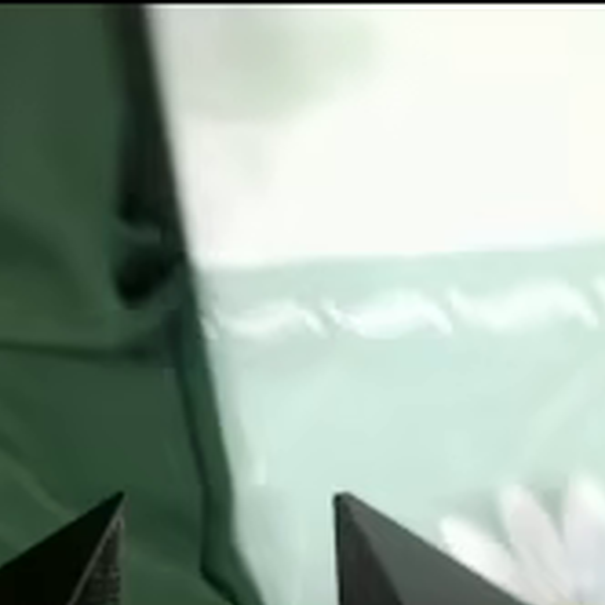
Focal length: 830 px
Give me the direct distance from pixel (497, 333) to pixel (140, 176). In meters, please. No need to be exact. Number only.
0.11
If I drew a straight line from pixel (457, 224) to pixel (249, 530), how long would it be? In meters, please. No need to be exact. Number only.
0.14
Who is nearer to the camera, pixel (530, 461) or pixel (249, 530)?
pixel (530, 461)
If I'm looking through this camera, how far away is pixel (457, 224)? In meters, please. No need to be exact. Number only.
0.22
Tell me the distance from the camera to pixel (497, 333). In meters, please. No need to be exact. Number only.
0.23
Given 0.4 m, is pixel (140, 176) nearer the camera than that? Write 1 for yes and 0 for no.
1
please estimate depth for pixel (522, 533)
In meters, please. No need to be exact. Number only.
0.25
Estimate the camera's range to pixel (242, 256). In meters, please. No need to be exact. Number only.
0.25
